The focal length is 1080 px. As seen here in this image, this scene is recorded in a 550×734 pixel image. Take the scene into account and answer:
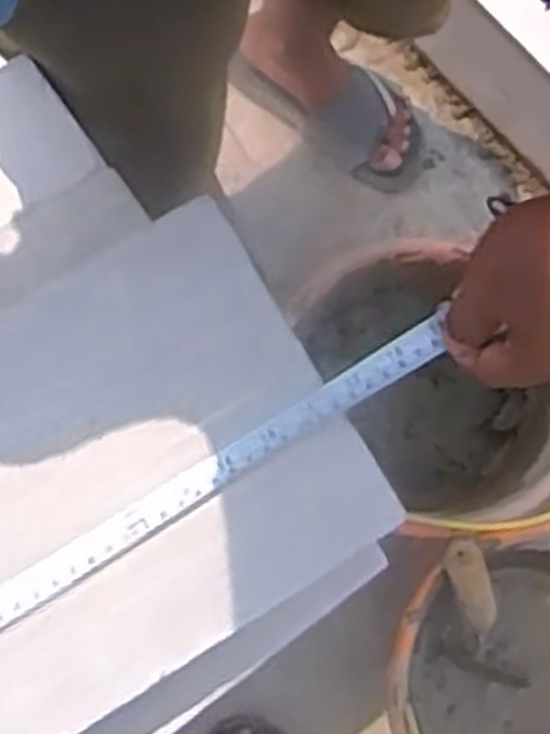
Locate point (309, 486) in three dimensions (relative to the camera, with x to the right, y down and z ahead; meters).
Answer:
(0.017, 0.059, 0.554)

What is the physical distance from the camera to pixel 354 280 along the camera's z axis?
117.2 cm

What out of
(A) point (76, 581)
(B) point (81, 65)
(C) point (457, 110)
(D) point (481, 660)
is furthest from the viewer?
(C) point (457, 110)

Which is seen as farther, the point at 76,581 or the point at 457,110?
the point at 457,110

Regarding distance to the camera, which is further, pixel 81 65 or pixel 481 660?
pixel 481 660

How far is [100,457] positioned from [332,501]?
0.118 metres

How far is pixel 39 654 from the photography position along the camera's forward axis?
53.4 cm

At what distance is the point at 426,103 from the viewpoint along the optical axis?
53.96 inches

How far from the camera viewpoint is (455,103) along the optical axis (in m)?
1.356

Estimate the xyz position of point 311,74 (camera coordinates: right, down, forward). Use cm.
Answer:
(4.5, -36.1, 130.8)

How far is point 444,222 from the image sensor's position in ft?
4.445

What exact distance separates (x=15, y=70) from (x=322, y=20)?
649 millimetres

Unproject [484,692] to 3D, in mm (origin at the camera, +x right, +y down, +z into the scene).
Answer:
(217, 333, 1178)

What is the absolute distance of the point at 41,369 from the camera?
0.564 meters

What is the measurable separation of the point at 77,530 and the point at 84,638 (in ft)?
0.163

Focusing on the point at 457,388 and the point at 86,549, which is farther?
the point at 457,388

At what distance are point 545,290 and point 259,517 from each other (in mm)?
188

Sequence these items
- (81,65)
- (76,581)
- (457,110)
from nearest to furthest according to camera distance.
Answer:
1. (76,581)
2. (81,65)
3. (457,110)

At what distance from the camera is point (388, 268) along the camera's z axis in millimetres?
1152

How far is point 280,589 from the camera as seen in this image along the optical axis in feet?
1.784

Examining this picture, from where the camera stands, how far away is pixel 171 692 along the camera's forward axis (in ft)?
2.071

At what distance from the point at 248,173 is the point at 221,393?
2.755 ft

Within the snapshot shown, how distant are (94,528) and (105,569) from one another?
0.065ft
